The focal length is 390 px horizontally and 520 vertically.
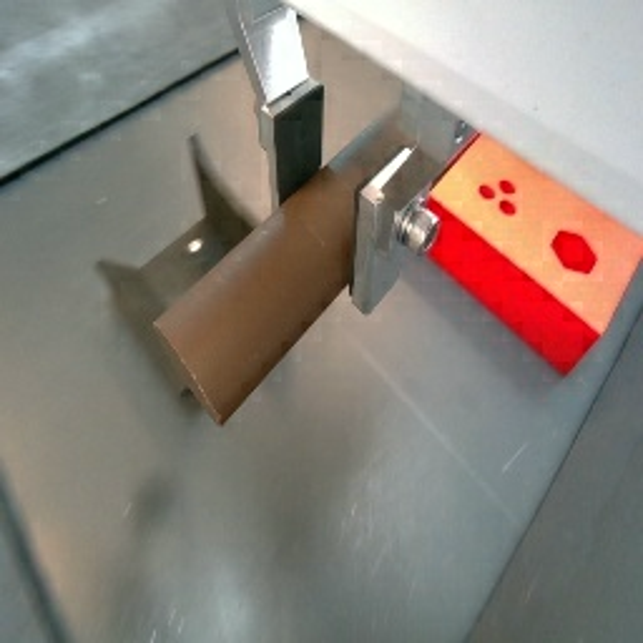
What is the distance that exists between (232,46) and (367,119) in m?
0.195

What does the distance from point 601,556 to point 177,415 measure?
0.934 feet

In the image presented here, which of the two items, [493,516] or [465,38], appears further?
[493,516]

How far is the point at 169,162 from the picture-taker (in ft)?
1.370

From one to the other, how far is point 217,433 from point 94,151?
0.291 m

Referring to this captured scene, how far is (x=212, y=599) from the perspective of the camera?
246 millimetres

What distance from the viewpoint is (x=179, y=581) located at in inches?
9.85

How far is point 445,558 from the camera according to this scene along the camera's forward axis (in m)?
0.259

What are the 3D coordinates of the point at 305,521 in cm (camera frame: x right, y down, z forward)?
(-0.6, 10.3, 26.8)

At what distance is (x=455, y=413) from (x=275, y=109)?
0.790 feet

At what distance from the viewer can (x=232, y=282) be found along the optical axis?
4.56 inches

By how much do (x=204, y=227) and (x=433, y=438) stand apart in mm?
245

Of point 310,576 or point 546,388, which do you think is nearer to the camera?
point 310,576

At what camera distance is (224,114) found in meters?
0.455

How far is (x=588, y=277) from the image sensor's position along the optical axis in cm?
30.0

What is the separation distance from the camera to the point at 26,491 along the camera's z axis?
10.67 inches

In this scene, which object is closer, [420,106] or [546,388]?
[420,106]

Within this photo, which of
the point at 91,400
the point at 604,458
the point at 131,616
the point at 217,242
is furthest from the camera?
the point at 217,242

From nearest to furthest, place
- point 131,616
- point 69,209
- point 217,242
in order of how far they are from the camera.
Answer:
point 131,616 < point 217,242 < point 69,209

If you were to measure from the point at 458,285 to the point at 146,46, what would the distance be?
15.81 inches

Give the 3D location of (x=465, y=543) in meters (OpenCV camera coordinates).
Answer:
(0.103, 0.113, 0.263)

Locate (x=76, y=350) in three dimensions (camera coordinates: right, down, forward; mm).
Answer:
(-195, 18, 319)

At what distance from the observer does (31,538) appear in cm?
25.9
